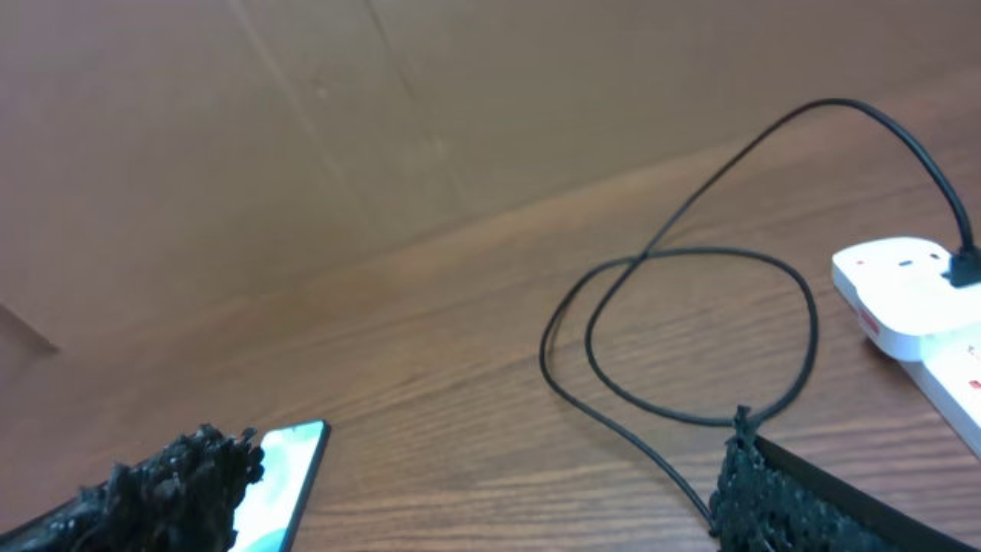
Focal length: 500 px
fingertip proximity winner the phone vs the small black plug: The small black plug.
